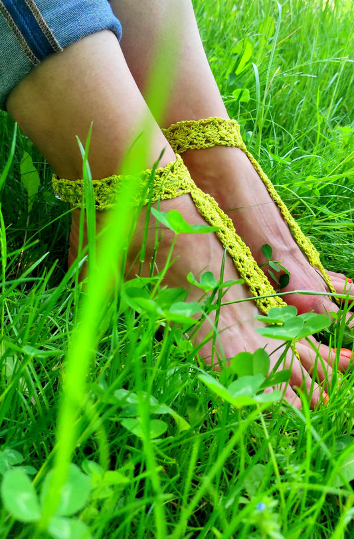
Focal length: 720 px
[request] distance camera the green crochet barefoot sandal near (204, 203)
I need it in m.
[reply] 0.504 m
